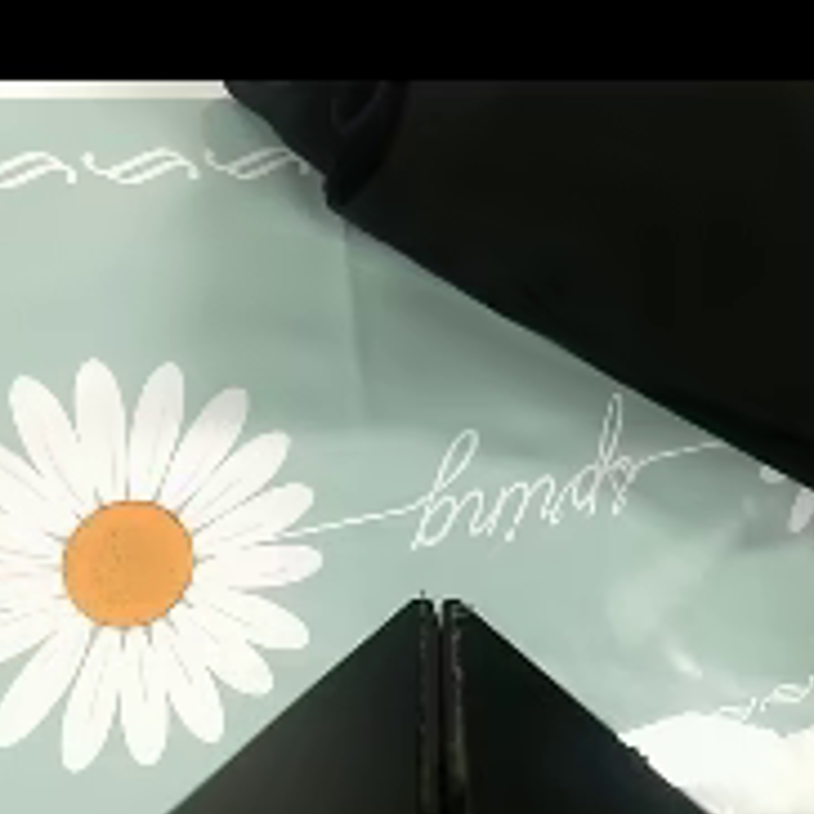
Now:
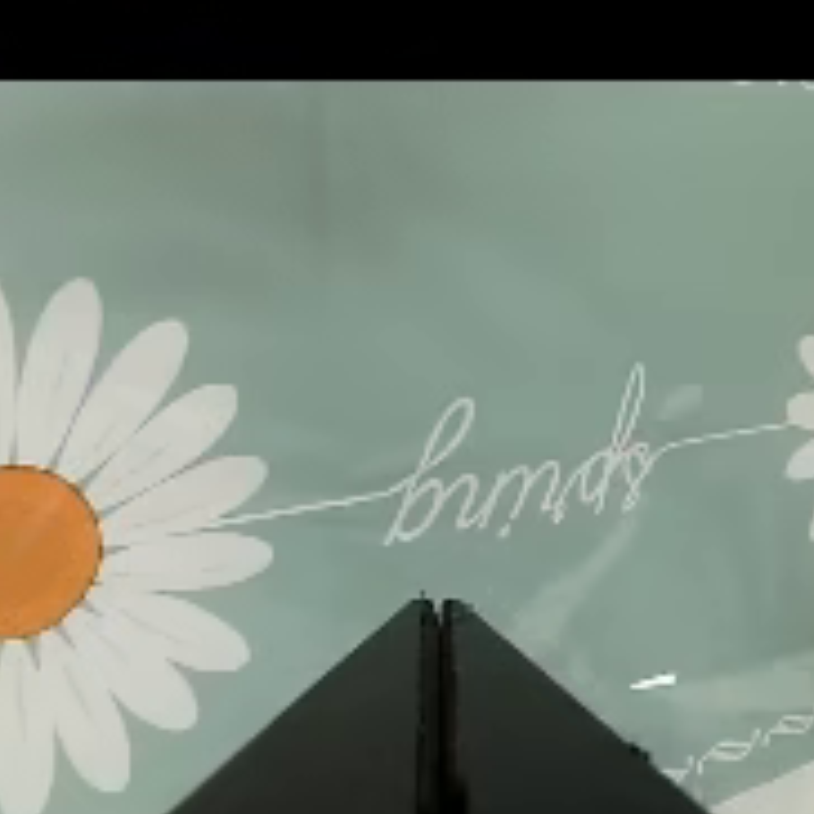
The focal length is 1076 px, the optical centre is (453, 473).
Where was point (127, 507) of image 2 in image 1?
[210, 527]
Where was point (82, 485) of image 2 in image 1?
[178, 512]
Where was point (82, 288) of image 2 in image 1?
[170, 370]
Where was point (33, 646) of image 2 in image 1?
[149, 632]
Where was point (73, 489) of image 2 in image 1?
[172, 516]
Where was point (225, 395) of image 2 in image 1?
[281, 441]
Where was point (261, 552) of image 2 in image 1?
[313, 558]
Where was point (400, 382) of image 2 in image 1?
[414, 422]
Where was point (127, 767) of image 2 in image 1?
[221, 723]
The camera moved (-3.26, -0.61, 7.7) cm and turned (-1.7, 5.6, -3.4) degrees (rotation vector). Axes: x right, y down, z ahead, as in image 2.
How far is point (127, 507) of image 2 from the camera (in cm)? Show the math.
Match in image 1: (210, 527)
Lens distortion: small
Corrected for the turn = (210, 527) rotated by (1.7, -5.6, 3.4) degrees = (95, 478)
Disparity in x = 95 - 127 = -32 px
Pixels from centre = 95 - 453 = -358 px
Depth = (focal length * move right - pixels from centre * move ahead) / disparity = (1076 * (-3.26) - (-358) * 7.7) / (-32) = (-3507.76 - (-2756.6)) / (-32) = -751.16 / (-32) = 23.5 cm
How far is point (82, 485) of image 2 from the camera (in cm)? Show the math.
Match in image 1: (178, 512)
Lens distortion: small
Corrected for the turn = (178, 512) rotated by (1.7, -5.6, 3.4) degrees = (62, 461)
Disparity in y = 461 - 485 = -24 px
Pixels from centre = 461 - 473 = -12 px
Depth = (focal length * move down - pixels from centre * move ahead) / disparity = (1076 * (-0.61) - (-12) * 7.7) / (-24) = (-656.36 - (-92.4)) / (-24) = -563.96 / (-24) = 23.5 cm
